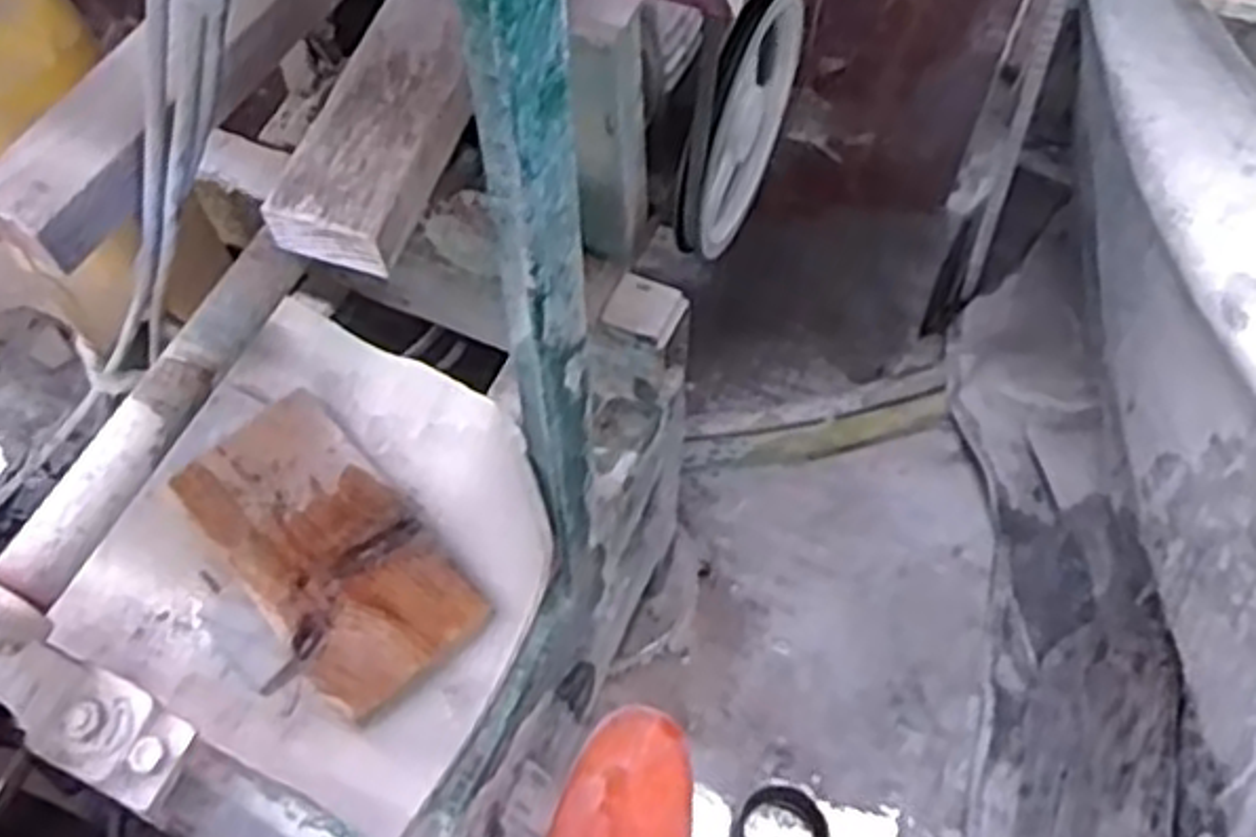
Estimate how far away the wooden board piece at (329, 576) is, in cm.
84.6
